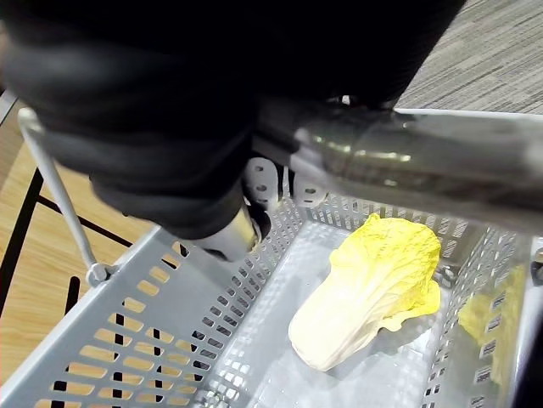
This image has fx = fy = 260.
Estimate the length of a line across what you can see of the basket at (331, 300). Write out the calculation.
True span ~ 25.8 cm
Edge pixels: (79, 300), (524, 300)
Apparent span = 524 - 79 = 445 px
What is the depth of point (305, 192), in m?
0.095
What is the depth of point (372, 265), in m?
0.244
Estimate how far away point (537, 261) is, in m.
0.122
